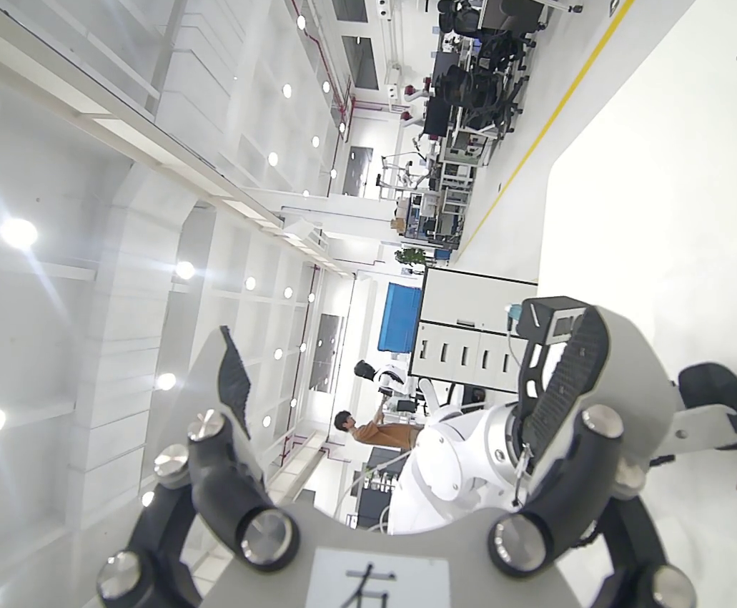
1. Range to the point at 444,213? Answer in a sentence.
Measured from the camera, the point at 444,213 is 22.0 ft away.
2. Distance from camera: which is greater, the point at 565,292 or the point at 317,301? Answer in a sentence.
Comparing the point at 317,301 and the point at 565,292, the more distant object is the point at 317,301.
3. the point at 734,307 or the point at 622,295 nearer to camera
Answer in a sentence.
Between the point at 622,295 and the point at 734,307, the nearer to the camera turns out to be the point at 734,307.
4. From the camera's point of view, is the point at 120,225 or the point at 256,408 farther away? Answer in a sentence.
Looking at the point at 256,408 and the point at 120,225, the one further back is the point at 256,408.
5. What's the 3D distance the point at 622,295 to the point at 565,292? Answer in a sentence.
distance from the point at 622,295 to the point at 565,292 is roughly 0.5 ft
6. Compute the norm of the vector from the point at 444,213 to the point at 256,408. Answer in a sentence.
The point at 444,213 and the point at 256,408 are 17.5 ft apart.
